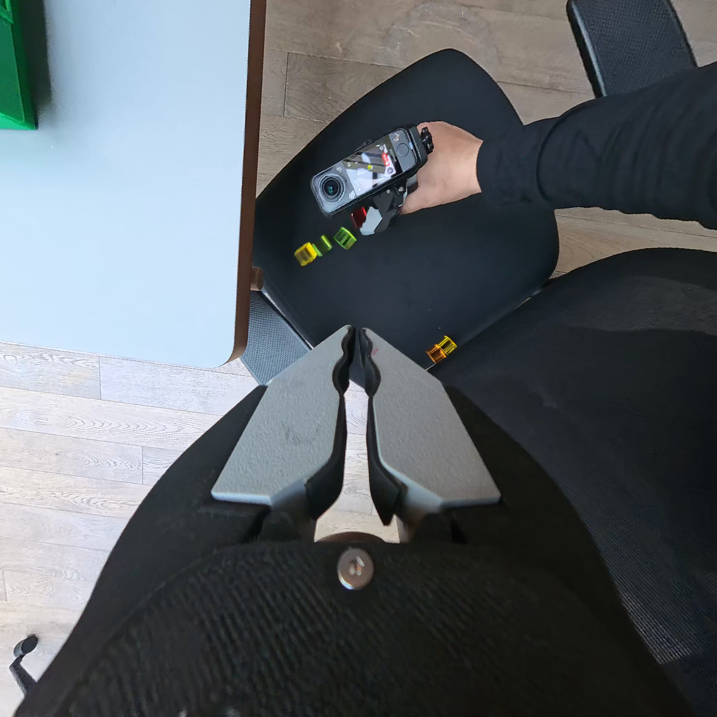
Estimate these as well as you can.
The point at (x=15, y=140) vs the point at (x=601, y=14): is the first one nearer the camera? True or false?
true
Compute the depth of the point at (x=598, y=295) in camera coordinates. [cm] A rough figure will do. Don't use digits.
forty centimetres
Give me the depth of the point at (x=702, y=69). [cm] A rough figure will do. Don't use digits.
twenty-two centimetres
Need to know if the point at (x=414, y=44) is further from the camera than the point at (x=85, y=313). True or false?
true
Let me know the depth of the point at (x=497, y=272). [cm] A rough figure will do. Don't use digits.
fifty-seven centimetres
